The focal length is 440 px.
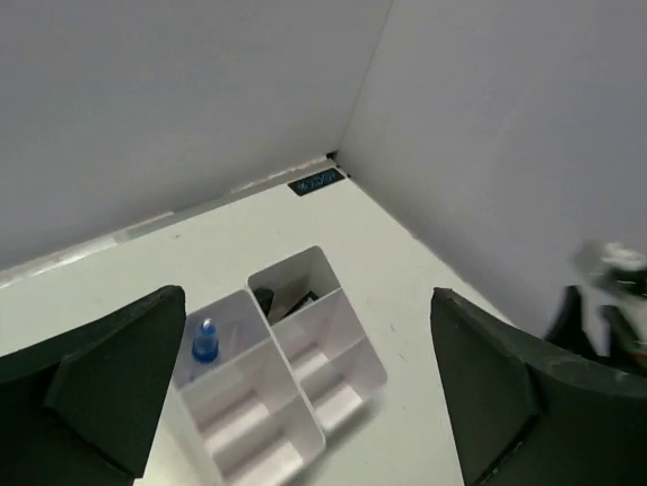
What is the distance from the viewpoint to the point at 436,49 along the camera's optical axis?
62.9cm

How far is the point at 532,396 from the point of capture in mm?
76

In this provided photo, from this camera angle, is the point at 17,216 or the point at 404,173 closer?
the point at 17,216

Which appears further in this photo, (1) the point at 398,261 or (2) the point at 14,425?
(1) the point at 398,261

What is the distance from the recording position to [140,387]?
0.376 ft

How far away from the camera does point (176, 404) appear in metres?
0.345

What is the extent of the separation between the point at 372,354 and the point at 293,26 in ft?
1.325

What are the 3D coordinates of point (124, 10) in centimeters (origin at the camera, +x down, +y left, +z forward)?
(-21.0, 18.0, 39.8)

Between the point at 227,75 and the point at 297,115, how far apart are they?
17.0 cm

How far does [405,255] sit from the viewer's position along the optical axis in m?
0.684

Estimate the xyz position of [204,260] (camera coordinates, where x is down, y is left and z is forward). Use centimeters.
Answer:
(2.3, 15.4, 57.7)

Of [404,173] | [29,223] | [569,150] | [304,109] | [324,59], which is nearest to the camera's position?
[29,223]

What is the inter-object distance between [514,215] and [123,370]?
62.0 cm

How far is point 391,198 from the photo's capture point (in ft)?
2.592

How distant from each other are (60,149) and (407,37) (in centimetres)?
49.0

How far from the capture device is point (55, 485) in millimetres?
80

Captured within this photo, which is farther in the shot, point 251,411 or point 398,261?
point 398,261

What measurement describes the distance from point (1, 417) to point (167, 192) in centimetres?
57.6

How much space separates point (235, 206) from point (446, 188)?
328 mm

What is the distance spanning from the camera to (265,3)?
1.637ft

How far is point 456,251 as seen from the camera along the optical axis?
72.7 centimetres

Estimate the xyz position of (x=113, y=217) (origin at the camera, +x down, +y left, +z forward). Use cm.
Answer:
(-3.3, 27.2, 57.0)

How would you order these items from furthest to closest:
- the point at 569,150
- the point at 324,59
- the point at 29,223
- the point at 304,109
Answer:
the point at 304,109 > the point at 324,59 > the point at 569,150 > the point at 29,223
